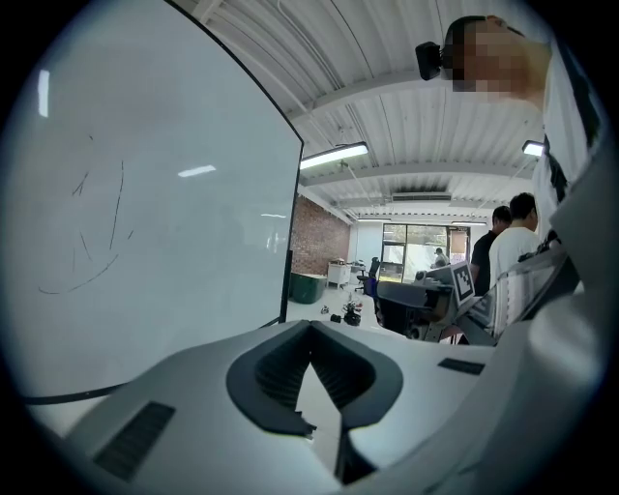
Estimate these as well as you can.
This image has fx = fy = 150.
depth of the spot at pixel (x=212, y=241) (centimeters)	35
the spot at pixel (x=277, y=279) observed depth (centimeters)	65
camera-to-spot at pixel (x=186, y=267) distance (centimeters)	29
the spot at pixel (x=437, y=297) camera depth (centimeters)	17
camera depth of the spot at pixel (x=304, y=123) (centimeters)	178
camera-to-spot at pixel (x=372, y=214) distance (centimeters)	495
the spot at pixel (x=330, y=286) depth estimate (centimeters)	480
